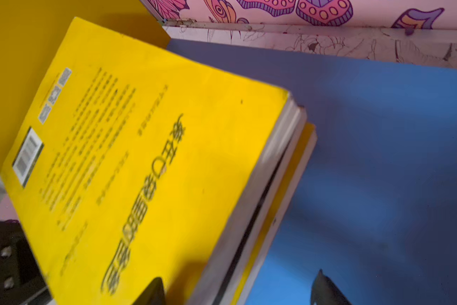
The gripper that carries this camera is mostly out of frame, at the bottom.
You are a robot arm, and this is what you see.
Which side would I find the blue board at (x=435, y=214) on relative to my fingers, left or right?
Right.
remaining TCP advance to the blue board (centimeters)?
Approx. 3.5 cm.
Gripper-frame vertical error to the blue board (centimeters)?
0.9 cm up.
